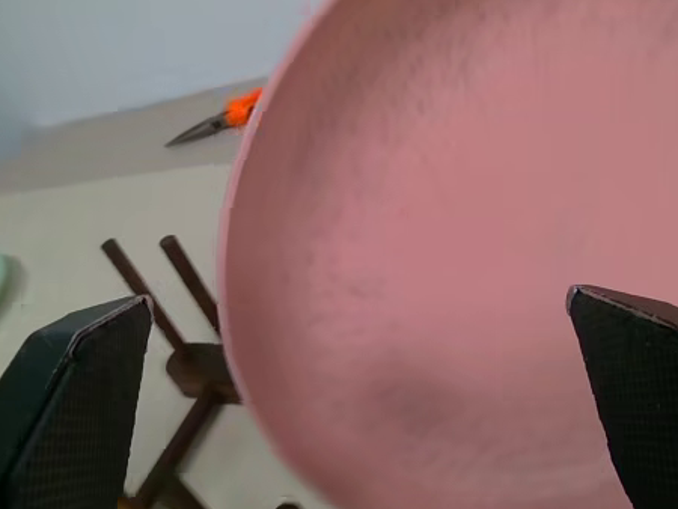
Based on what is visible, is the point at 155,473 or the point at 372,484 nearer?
the point at 372,484

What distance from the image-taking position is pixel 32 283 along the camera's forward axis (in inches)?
18.80

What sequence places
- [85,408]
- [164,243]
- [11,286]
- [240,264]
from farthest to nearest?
[11,286] → [164,243] → [240,264] → [85,408]

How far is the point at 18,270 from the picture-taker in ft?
1.665

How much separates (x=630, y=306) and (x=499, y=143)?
82 millimetres

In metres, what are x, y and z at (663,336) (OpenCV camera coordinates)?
(0.042, 0.011, 0.079)

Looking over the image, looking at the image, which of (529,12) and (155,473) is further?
(155,473)

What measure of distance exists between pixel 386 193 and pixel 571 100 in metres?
0.054

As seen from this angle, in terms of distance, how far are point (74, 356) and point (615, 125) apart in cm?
14.8

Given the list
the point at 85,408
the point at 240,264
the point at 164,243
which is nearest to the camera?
the point at 85,408

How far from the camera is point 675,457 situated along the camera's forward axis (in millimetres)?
76

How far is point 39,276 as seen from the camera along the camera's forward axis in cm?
48.2

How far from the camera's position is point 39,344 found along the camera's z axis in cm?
7.2

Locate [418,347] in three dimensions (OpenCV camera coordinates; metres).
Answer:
(0.023, 0.027, 0.176)

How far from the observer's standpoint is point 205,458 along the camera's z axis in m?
0.269

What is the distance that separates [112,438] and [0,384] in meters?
0.019

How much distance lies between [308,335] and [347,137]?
0.054 m

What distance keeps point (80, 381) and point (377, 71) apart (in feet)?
0.352

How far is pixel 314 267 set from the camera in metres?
0.163

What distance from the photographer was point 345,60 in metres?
0.142

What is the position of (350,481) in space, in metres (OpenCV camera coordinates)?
(0.003, 0.061, 0.159)

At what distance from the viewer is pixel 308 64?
0.134 m

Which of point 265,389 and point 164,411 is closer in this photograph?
point 265,389
